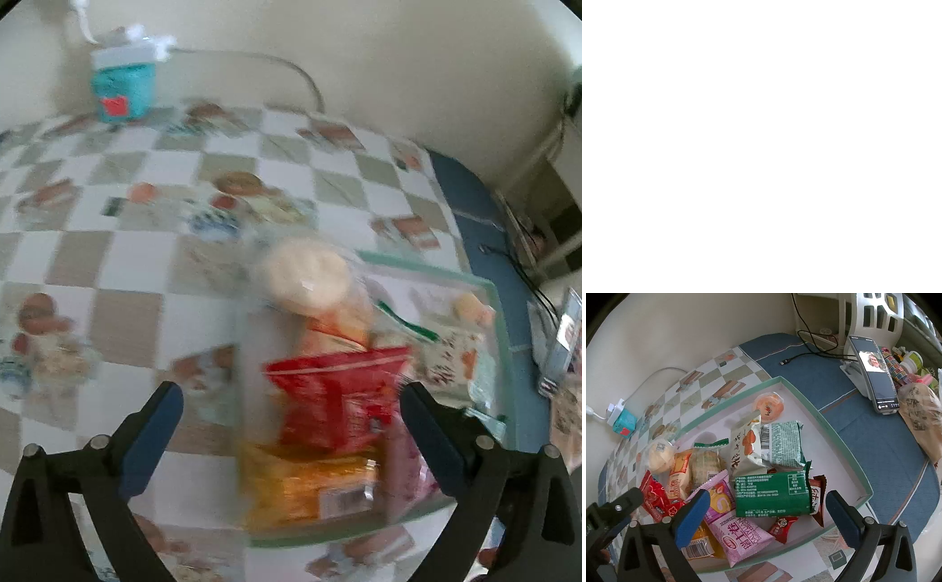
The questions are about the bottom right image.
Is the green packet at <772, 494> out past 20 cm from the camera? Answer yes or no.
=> No.
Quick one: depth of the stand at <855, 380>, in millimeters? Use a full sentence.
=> Along the camera's viewing axis, the stand at <855, 380> is 230 mm out.
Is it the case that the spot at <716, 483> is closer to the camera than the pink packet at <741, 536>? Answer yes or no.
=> No.
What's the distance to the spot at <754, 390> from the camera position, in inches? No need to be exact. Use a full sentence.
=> Seen from the camera, the spot at <754, 390> lies at a depth of 9 in.
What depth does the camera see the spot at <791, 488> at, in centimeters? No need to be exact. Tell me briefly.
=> The spot at <791, 488> is at a depth of 12 cm.
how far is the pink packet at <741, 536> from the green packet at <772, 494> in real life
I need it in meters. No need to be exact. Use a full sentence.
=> A string stretched from the green packet at <772, 494> to the pink packet at <741, 536> would measure 0.06 m.
